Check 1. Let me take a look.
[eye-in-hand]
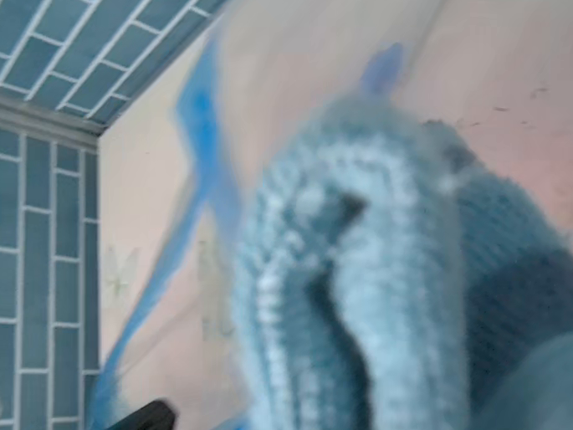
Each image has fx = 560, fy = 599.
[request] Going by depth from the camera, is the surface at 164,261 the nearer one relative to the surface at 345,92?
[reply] No
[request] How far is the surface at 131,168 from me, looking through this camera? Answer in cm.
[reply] 79.6
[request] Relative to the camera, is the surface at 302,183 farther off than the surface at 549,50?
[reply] No
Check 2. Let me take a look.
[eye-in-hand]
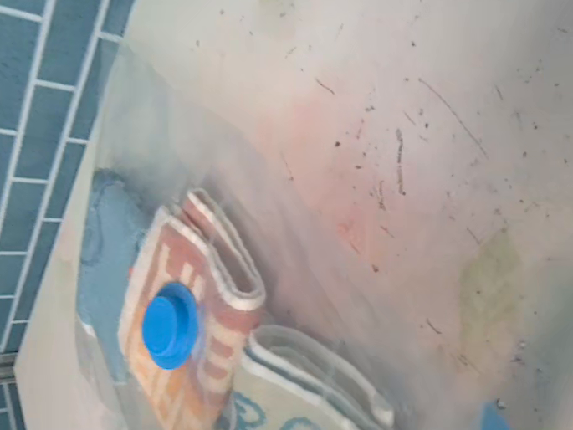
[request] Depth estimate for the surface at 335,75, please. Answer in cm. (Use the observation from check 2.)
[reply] 30.8
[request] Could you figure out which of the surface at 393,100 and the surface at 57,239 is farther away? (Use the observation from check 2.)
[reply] surface at 57,239
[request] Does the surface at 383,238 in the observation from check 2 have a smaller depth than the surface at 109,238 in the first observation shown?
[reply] Yes
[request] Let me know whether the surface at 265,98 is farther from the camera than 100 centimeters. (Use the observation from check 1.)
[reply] No
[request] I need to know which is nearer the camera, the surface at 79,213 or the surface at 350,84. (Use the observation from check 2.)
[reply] surface at 350,84
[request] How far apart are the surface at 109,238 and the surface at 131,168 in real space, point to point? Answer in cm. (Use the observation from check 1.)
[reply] 10.1
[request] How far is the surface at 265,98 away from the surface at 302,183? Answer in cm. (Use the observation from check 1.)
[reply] 52.1
